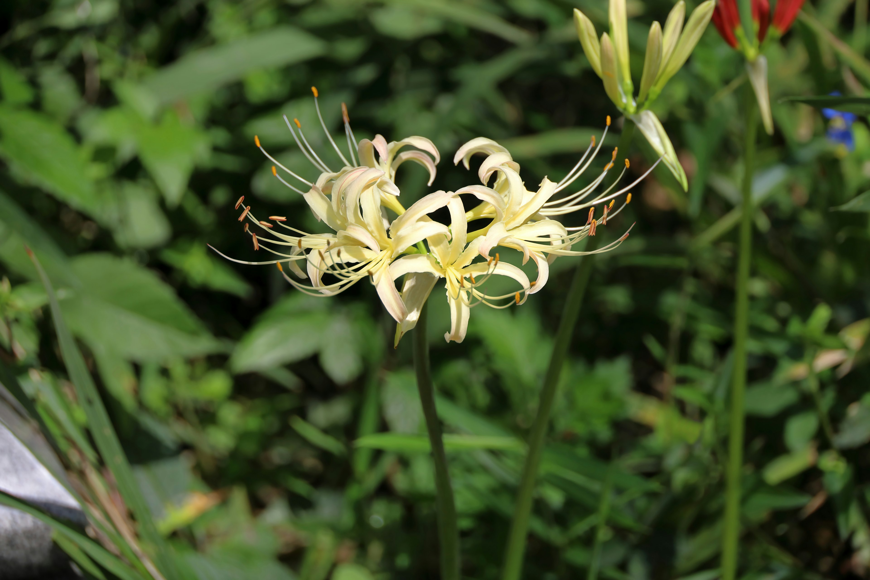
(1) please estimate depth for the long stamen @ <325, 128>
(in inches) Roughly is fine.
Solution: 15in
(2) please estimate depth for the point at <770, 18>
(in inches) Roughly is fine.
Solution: 17in
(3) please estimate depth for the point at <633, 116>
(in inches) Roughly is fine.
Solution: 15in
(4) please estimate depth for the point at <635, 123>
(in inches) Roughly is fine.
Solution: 15in
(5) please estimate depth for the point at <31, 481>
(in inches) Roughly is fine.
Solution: 19in
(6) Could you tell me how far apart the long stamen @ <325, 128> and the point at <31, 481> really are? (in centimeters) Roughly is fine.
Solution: 25cm
